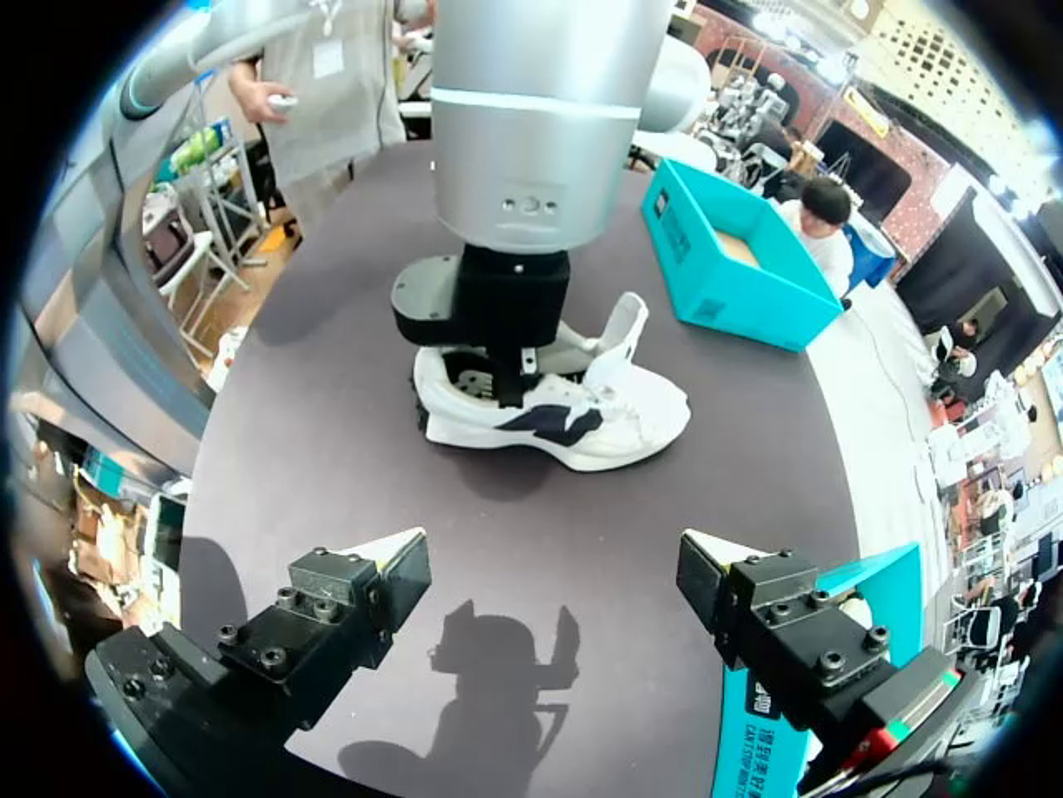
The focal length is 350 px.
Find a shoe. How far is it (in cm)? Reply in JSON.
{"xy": [607, 419], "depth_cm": 33.1}
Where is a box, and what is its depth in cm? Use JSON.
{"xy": [758, 286], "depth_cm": 42.7}
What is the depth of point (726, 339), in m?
0.52
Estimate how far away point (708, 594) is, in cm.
8.1
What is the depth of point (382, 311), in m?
0.41
